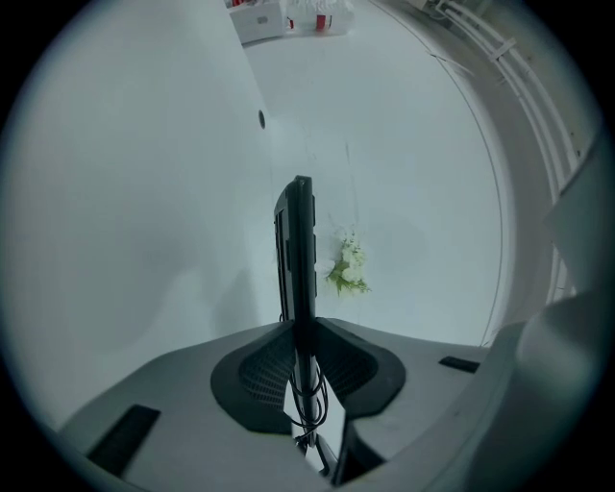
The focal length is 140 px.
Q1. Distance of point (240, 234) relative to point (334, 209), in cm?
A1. 35.4 cm.

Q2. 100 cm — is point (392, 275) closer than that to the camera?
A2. Yes.

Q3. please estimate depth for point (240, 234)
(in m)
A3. 0.326 m.

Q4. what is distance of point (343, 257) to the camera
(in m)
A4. 0.449 m.

